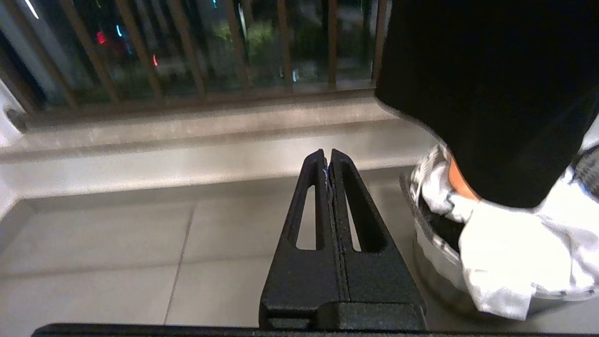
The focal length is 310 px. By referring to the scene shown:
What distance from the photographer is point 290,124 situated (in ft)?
2.818

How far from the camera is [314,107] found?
35.53 inches

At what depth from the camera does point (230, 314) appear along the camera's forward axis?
74.9 centimetres

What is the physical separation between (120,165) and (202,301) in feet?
1.622

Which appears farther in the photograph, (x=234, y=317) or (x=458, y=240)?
(x=234, y=317)

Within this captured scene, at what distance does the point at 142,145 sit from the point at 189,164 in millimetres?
144

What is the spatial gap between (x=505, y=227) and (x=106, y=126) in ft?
3.401

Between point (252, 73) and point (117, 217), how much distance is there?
0.653 meters

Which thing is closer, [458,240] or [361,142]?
[458,240]

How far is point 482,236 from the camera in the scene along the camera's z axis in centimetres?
48.5

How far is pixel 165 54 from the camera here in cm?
83.7

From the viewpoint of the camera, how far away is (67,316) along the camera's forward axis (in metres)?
0.782

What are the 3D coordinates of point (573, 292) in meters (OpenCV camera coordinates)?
(0.400, 0.177, 0.442)

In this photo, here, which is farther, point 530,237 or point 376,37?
point 376,37

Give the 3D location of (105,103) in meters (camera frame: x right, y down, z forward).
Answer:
(-0.583, -0.205, 0.919)

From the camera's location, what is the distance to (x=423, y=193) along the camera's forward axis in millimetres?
582

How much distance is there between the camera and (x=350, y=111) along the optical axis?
889 mm

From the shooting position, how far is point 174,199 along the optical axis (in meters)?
1.025

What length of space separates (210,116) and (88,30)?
1.207 feet

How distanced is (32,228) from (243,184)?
71.2cm

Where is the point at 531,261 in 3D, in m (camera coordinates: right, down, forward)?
(0.356, 0.138, 0.462)
